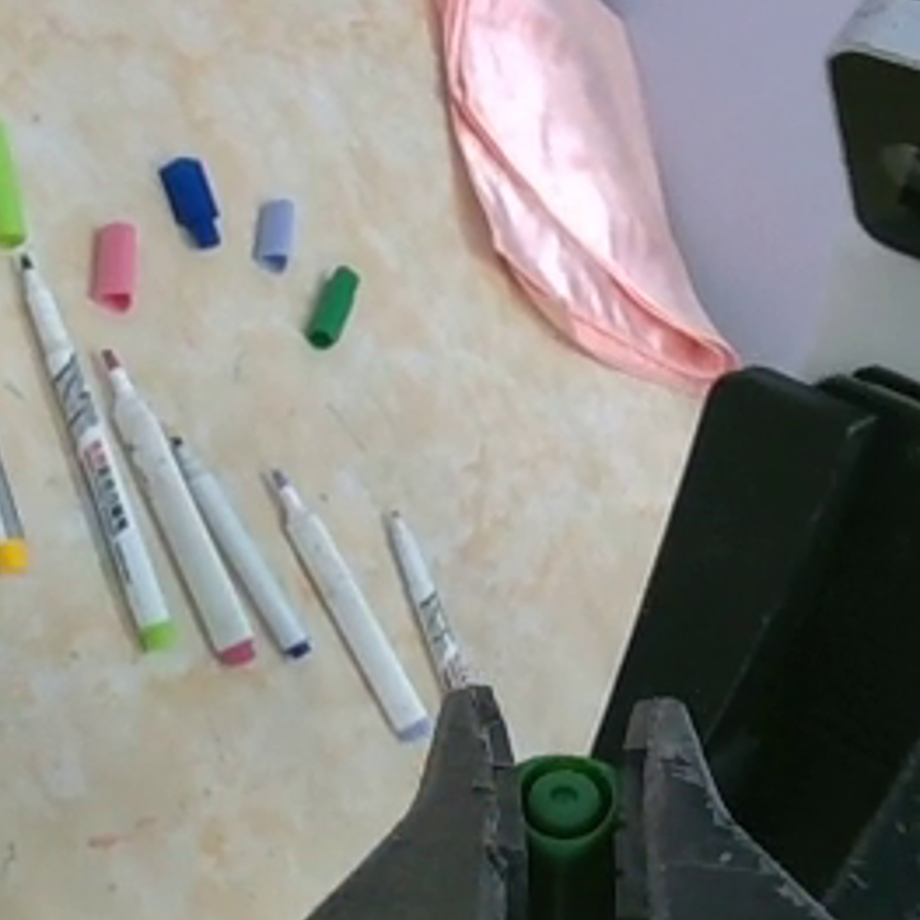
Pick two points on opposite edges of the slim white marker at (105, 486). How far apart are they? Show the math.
Actual span ≈ 13.6 cm
Edges: (22, 249), (161, 645)
Apparent span = √((161 − 22)² + (645 − 249)²) = 420 px
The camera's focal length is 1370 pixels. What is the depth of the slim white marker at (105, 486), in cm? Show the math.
Depth = focal length × actual span / apparent span = 1370 × 13.6 / 420 = 44.4 cm
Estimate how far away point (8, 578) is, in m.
0.40
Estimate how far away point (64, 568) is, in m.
0.41
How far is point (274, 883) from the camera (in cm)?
44.0
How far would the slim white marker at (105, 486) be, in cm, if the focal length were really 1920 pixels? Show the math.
Depth = focal length × actual span / apparent span = 1920 × 13.6 / 420 = 62.2 cm
